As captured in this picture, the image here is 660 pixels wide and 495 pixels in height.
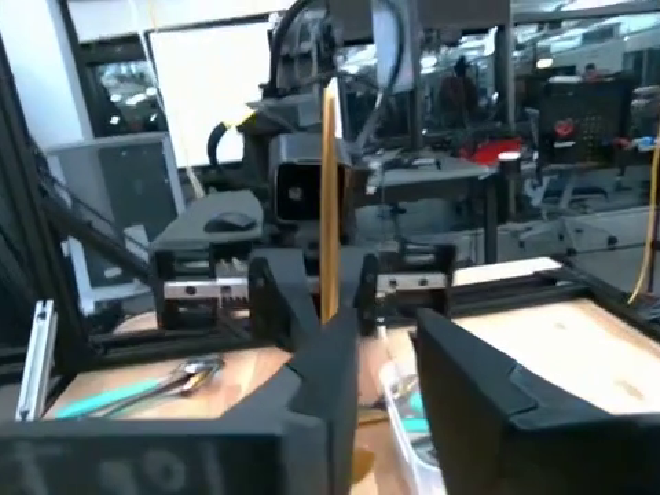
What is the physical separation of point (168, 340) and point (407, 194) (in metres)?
0.593

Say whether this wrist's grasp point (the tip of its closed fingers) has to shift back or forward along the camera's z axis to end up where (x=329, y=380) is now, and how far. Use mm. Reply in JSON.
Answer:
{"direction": "back", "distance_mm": 40}

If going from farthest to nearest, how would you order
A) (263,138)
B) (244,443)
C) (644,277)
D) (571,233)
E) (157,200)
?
(571,233)
(644,277)
(157,200)
(263,138)
(244,443)

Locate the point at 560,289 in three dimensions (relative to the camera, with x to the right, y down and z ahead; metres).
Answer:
(0.344, 0.063, 0.650)

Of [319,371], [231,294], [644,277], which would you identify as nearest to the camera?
[319,371]

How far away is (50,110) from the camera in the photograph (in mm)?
3075

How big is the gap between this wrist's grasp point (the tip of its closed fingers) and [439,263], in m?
0.186

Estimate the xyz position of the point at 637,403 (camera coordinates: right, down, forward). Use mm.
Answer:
(299, 152, 417)

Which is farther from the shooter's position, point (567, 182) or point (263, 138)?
point (567, 182)

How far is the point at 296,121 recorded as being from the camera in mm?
310

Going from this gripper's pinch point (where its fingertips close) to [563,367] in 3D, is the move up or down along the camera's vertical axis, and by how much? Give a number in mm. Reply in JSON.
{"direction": "down", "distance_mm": 117}

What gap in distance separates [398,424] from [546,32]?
4.083m

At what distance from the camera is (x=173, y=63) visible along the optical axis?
299.6cm

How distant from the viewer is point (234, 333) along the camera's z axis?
0.629 m

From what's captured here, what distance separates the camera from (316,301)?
24.7 cm

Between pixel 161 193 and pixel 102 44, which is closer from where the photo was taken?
pixel 161 193

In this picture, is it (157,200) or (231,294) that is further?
(157,200)

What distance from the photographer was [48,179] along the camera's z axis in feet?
1.844

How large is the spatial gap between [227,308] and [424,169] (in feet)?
2.831

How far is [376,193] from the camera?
983mm

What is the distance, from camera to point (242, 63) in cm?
294.8

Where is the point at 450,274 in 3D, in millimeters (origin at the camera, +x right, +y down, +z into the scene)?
(77, 17, 283)

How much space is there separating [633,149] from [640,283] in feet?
2.398

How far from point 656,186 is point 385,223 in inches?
70.95

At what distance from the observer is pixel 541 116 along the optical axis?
2018 mm

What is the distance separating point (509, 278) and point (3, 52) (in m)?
0.741

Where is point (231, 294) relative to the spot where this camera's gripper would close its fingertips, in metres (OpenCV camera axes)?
(-0.073, 0.010, 0.159)
